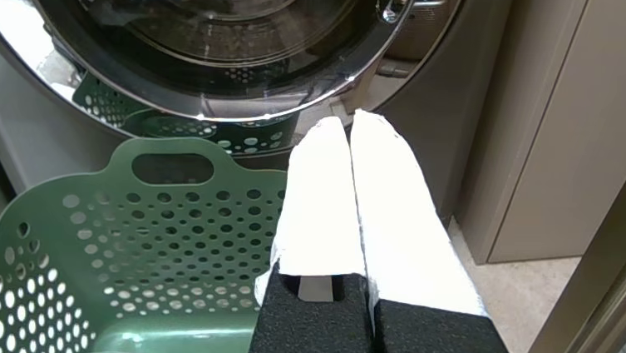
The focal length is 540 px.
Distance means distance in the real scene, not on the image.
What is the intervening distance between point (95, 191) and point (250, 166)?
7.88 inches

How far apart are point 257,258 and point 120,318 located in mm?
244

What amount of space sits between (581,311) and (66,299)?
634 mm

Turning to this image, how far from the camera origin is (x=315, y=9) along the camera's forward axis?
60.2 centimetres

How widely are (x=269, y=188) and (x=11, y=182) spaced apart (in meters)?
0.417

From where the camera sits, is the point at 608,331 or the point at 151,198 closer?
the point at 608,331

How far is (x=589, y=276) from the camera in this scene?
472 millimetres

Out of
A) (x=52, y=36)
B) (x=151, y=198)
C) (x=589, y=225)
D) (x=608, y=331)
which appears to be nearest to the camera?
(x=608, y=331)

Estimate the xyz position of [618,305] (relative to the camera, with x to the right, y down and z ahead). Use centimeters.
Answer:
(24.5, 10.4, 43.8)

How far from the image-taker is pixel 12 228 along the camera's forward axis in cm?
63.1

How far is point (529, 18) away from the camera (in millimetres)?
675

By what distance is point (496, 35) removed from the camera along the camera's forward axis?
672 millimetres

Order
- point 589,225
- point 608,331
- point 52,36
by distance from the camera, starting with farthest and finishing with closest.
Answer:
point 589,225 > point 52,36 > point 608,331

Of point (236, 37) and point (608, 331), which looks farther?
point (236, 37)

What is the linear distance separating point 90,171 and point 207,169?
0.611 feet

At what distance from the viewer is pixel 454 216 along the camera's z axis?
972mm

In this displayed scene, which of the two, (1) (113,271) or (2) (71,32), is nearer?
(2) (71,32)

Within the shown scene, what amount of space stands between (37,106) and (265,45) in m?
0.295

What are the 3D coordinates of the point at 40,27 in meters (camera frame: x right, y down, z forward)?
(-0.292, -0.160, 0.565)

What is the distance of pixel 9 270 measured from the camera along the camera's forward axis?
618mm

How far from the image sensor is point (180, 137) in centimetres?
67.4

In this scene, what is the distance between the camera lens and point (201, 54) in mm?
621

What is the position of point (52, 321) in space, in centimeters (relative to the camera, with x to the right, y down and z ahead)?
(-34.3, 19.1, 71.1)
